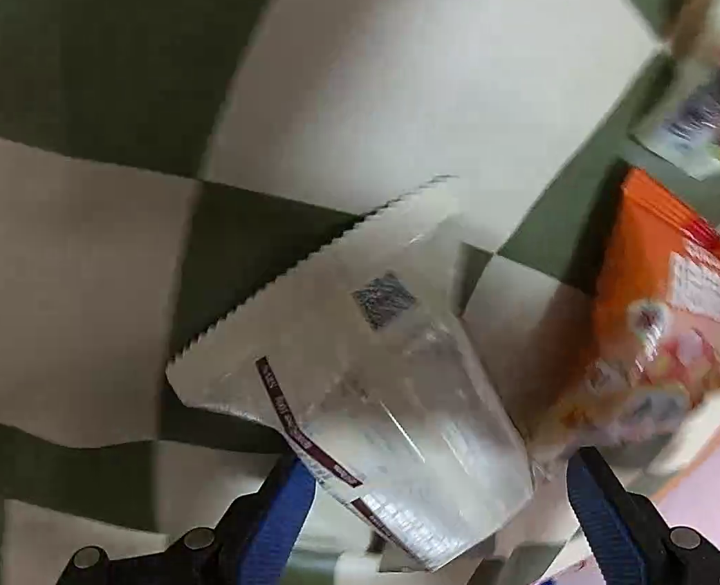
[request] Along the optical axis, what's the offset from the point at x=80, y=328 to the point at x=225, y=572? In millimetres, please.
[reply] -21 mm
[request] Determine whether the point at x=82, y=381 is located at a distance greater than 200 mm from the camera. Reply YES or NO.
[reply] NO
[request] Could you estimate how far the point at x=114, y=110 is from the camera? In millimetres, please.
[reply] 66 mm
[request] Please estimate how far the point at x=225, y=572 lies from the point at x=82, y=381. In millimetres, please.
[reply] 61 mm
